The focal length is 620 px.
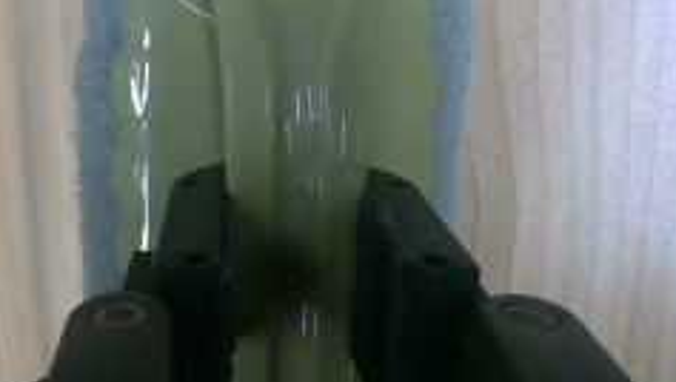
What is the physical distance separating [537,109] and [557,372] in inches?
4.15

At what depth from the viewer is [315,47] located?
3.48 inches

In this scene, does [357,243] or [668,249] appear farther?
[668,249]

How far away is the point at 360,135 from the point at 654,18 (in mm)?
96

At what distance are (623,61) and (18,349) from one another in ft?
0.671

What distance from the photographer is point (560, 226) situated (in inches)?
6.57

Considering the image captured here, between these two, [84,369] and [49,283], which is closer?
[84,369]

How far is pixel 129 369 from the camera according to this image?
6.1cm

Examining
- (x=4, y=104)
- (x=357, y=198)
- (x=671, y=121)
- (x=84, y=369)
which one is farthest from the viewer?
(x=4, y=104)

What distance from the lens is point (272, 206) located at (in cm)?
9.2

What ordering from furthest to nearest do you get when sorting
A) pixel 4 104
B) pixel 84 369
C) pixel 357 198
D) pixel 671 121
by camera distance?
1. pixel 4 104
2. pixel 671 121
3. pixel 357 198
4. pixel 84 369

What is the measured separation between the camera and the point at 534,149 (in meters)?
0.164

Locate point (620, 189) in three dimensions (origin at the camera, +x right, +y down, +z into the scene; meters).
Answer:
(0.067, 0.000, 0.163)

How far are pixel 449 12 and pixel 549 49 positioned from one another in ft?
0.155

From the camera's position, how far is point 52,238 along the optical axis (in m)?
0.193

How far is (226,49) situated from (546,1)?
0.323 feet

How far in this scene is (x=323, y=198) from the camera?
0.093 meters

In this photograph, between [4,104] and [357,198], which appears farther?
[4,104]

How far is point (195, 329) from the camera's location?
7.5 cm

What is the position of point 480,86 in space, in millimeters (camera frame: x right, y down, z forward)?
(35, -26, 163)

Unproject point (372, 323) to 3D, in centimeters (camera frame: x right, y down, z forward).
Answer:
(0.4, 1.9, 8.9)

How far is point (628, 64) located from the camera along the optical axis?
0.515 ft
